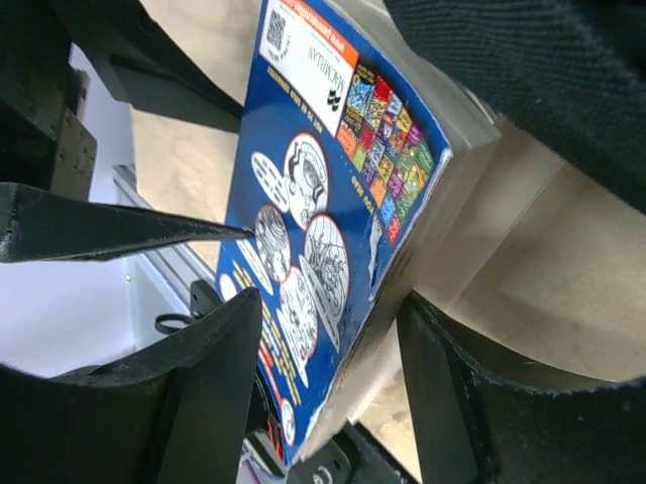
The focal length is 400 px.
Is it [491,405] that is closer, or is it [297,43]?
[491,405]

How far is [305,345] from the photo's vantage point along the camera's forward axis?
17.7 centimetres

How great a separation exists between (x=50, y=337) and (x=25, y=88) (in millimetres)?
479

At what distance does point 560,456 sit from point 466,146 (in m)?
0.07

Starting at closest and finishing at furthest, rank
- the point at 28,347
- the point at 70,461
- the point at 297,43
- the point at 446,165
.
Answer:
the point at 70,461 → the point at 446,165 → the point at 297,43 → the point at 28,347

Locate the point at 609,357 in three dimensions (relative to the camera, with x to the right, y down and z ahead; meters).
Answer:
(0.090, 0.035, 0.127)

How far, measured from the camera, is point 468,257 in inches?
6.10

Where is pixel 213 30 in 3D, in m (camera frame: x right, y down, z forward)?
(-0.073, -0.135, 0.243)

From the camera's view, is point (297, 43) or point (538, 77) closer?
point (538, 77)

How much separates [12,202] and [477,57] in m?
0.12

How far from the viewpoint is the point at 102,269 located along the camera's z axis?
49.6 cm

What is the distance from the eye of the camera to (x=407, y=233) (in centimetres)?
11.0

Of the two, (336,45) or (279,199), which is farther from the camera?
(279,199)

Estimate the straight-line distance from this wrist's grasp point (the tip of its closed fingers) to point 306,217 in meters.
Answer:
0.03

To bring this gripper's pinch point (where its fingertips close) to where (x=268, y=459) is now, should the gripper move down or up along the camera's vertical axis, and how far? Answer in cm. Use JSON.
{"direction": "down", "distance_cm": 15.6}

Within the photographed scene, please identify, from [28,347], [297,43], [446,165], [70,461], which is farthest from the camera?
[28,347]

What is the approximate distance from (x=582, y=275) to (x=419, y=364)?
6.4 centimetres

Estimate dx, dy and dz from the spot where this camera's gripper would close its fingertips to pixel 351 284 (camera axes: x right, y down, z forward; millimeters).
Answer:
(9, -5, -11)

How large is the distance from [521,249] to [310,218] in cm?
7.8

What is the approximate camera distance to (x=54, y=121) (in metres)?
0.14

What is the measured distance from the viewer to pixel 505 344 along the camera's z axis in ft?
0.50

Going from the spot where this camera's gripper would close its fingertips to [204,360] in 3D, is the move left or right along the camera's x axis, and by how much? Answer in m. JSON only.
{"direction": "left", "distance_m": 0.025}

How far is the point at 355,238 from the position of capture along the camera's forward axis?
13.3 cm

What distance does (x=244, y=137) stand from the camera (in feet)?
0.63

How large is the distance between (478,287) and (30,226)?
0.15 metres

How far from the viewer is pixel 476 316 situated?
0.522 ft

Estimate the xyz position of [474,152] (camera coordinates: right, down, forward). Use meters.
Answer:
(0.035, -0.024, 0.098)
